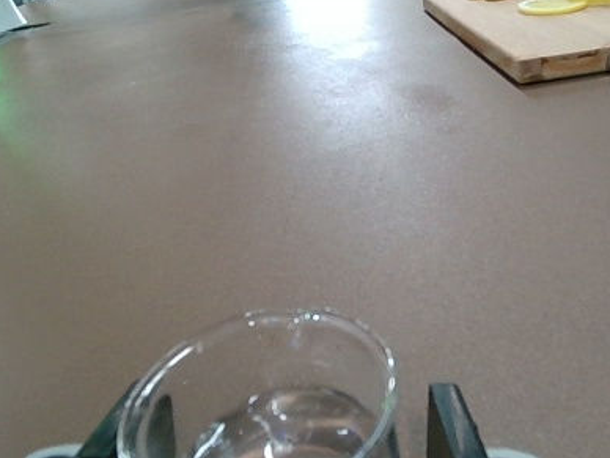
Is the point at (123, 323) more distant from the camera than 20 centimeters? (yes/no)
yes
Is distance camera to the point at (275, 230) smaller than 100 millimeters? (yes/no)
no
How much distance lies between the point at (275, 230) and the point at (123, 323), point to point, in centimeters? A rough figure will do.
8 centimeters
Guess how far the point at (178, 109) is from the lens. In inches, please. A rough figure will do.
19 inches
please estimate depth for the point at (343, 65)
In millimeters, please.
520 millimeters
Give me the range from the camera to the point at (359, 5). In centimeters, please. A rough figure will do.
77 centimeters
